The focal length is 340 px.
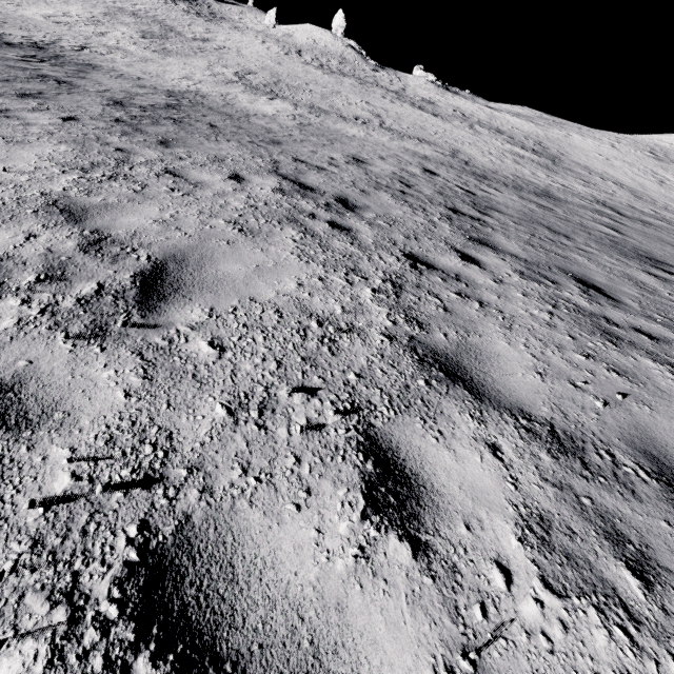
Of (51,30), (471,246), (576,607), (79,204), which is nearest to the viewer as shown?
(576,607)

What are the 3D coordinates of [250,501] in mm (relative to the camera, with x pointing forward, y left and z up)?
(1556, 401, -761)

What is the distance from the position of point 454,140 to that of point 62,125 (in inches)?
876

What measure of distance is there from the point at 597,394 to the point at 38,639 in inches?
138

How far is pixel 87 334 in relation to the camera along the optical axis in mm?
2195

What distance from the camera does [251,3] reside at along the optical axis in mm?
71250

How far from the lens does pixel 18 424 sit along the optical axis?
1.64 metres

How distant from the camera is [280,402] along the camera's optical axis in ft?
6.72

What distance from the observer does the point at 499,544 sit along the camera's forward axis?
5.28 feet

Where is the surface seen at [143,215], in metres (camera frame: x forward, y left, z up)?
(3.80, 2.18, 1.37)

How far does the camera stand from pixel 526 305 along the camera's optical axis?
3934 mm

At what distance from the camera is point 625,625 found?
4.70 feet

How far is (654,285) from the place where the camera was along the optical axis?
6.05 meters

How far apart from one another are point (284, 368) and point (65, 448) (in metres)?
1.20

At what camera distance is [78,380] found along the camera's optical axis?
6.23 feet

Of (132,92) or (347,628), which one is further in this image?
(132,92)

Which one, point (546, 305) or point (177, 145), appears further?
point (177, 145)

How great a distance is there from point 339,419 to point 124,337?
4.99ft

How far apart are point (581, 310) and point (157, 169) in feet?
21.2

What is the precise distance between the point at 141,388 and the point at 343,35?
2613 inches

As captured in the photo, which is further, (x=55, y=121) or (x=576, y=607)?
(x=55, y=121)

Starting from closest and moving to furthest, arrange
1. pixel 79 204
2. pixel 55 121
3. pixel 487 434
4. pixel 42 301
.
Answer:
pixel 487 434 → pixel 42 301 → pixel 79 204 → pixel 55 121

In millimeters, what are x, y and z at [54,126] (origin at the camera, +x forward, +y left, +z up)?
(6109, 5126, 3809)
